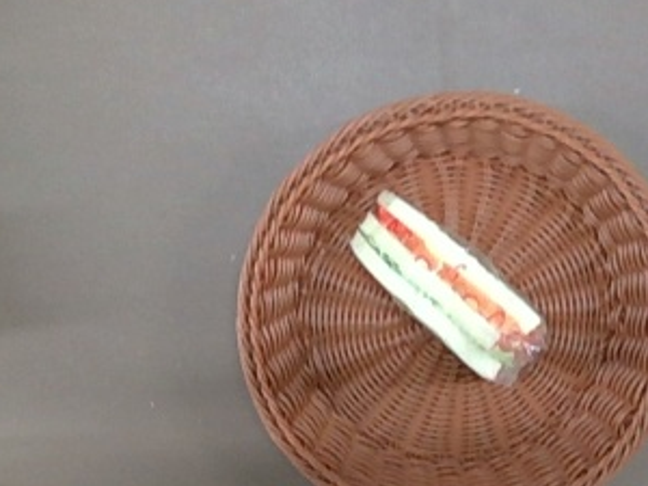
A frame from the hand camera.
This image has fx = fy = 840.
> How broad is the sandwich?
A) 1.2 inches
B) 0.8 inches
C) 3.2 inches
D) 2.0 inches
D
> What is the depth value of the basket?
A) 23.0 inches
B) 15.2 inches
A
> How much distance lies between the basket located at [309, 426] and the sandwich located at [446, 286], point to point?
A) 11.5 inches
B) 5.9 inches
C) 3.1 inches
B
